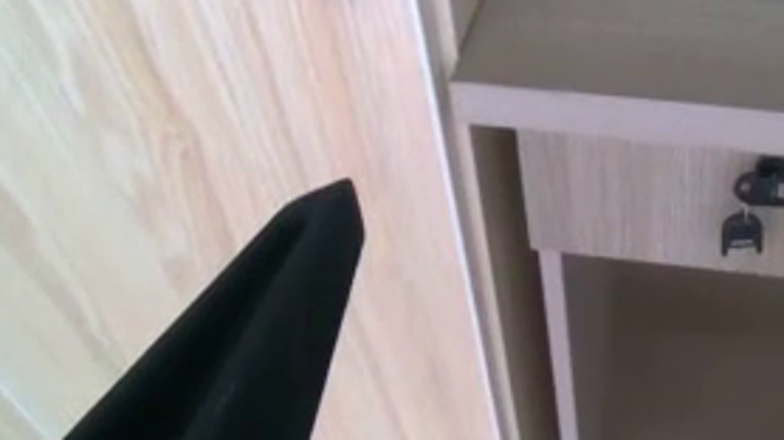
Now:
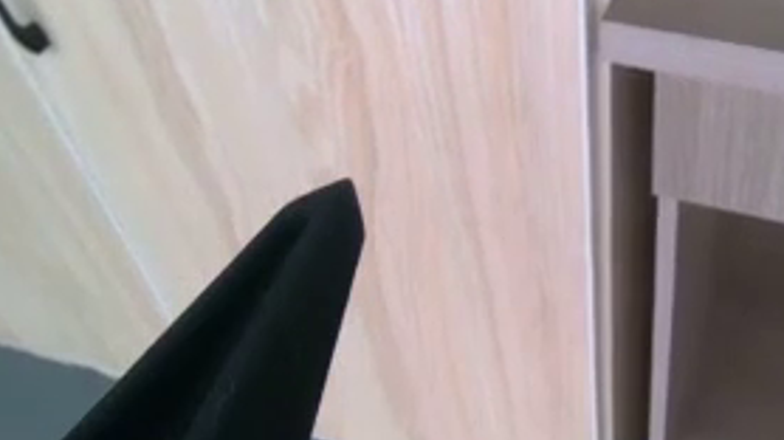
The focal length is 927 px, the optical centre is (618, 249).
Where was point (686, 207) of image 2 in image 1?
[569, 258]
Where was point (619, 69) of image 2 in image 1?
[477, 129]
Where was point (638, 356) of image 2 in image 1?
[544, 403]
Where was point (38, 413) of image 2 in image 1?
out of view
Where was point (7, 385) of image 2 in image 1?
out of view
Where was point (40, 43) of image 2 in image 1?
out of view
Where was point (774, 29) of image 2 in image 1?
[634, 74]
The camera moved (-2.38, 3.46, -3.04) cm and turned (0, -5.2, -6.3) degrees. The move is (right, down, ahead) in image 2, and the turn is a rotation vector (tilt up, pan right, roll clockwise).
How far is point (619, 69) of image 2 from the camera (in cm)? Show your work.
In image 1: (477, 129)
Lens distortion: small
With the camera's turn undone = (477, 129) rotated by (0, 5.2, 6.3) degrees = (576, 120)
Parallax in y = 120 - 69 = 51 px
Pixels from centre = 120 - 249 = -129 px
Depth = (focal length * move down - pixels from centre * move ahead) / parallax = (927 * 3.46 - (-129) * (-3.04)) / 51 = (3207.42 - 392.16) / 51 = 2815.26 / 51 = 55.2 cm
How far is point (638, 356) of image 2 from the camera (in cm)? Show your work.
In image 1: (544, 403)
Lens distortion: small
With the camera's turn undone = (544, 403) rotated by (0, 5.2, 6.3) degrees = (612, 398)
Parallax in y = 398 - 356 = 42 px
Pixels from centre = 398 - 249 = 149 px
Depth = (focal length * move down - pixels from centre * move ahead) / parallax = (927 * 3.46 - 149 * (-3.04)) / 42 = (3207.42 - (-452.96)) / 42 = 3660.38 / 42 = 87.2 cm
